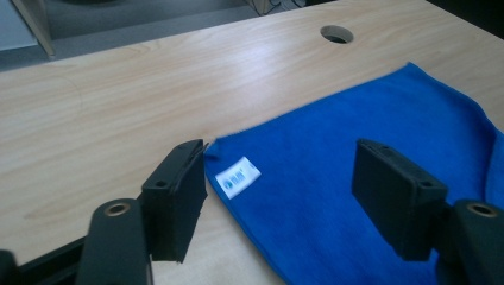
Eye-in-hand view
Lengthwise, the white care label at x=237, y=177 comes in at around 34mm.
